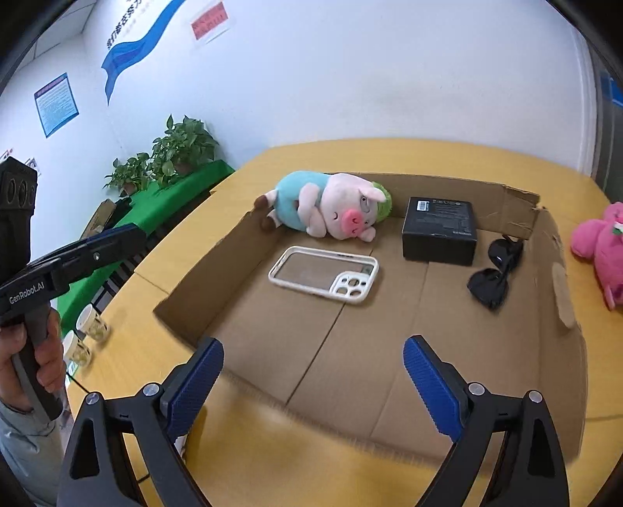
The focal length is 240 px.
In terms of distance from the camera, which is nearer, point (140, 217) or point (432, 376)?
point (432, 376)

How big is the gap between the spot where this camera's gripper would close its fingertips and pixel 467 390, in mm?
84

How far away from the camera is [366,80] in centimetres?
59.3

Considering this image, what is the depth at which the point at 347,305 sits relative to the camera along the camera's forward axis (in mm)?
290

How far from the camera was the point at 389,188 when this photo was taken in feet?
1.171

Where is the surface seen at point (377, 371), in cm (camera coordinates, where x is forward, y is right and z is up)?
(22.3, 6.6, -10.1)

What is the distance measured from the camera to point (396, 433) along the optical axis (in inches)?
6.83

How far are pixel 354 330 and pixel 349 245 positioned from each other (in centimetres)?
14.5

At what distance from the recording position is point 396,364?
0.223 metres

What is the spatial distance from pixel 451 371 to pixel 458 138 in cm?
82.4

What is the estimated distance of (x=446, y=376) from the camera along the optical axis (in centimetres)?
7.5

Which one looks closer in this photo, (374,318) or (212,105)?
(374,318)

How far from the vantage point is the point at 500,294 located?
0.217 meters

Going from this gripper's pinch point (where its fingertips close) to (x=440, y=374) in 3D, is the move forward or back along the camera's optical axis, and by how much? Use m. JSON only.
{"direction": "back", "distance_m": 0.052}

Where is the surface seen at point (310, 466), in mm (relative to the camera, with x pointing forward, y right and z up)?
(174, -2, -186)

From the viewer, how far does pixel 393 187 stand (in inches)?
13.85

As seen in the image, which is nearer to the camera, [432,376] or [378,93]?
[432,376]

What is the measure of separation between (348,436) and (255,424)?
0.101 meters

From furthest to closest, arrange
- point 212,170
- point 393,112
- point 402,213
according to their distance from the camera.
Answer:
1. point 212,170
2. point 393,112
3. point 402,213

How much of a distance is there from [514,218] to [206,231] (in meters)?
0.633

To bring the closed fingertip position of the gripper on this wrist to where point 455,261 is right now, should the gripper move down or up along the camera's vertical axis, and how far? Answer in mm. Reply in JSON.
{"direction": "up", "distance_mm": 50}

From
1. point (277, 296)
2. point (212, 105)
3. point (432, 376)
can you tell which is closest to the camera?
point (432, 376)

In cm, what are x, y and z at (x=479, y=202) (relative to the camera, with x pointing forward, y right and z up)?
(28.9, 25.4, 10.6)

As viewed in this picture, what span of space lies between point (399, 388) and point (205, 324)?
0.268 metres

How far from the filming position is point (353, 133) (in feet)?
2.535

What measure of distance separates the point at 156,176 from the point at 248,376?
1.271 m

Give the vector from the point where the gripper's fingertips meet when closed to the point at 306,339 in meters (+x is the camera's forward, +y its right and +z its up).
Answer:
(0.142, -0.009, -0.042)
